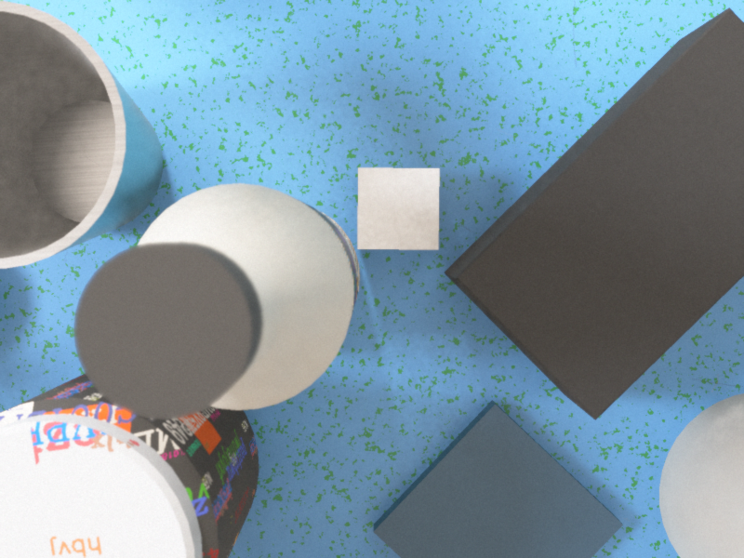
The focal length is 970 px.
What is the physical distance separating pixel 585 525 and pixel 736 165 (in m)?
0.153

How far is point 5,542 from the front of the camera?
0.885ft

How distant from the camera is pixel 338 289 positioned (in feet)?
0.816

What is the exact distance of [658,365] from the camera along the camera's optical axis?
39.7 centimetres

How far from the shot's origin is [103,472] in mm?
269

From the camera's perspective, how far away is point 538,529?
0.389m

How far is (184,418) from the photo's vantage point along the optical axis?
0.315 m

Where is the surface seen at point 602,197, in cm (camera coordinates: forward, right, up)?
(33.8, 8.0, 2.8)

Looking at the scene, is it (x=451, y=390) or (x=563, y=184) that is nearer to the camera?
(x=563, y=184)

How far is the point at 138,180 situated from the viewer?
330 mm

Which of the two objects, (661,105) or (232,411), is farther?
(232,411)

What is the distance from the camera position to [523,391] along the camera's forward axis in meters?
0.397

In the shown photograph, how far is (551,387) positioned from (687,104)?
0.126 meters

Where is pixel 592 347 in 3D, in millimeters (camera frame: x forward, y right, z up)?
(340, 77, -24)

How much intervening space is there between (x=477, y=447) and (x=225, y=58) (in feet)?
0.610

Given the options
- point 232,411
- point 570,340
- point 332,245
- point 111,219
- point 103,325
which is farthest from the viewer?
point 232,411

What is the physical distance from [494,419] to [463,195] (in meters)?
0.091
